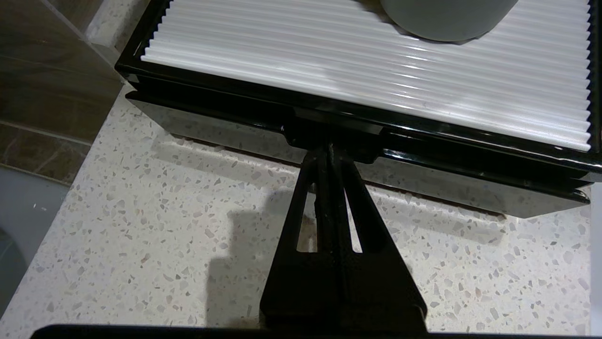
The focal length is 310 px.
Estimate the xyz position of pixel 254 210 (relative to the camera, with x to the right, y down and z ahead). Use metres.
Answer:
(-0.028, 0.023, 0.187)

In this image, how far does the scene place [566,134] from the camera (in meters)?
0.120

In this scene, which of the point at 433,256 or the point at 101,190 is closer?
the point at 433,256

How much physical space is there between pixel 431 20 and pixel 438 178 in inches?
2.69

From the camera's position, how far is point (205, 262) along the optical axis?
17.9 cm

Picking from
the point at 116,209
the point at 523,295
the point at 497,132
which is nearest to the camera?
the point at 497,132

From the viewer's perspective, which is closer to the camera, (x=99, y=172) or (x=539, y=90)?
(x=539, y=90)

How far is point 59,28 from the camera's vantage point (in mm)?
174

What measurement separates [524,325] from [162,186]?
221 mm

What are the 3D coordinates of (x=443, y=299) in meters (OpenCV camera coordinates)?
(0.077, 0.069, 0.165)

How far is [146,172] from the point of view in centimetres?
20.0

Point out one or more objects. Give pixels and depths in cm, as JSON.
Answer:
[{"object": "box", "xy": [328, 118], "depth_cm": 13.3}]

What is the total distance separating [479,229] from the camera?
0.176m

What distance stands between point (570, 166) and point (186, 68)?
16.4 centimetres

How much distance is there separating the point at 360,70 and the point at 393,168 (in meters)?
0.048

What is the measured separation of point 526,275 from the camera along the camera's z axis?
167mm

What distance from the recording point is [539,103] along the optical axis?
0.409 ft

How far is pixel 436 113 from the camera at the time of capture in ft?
0.409
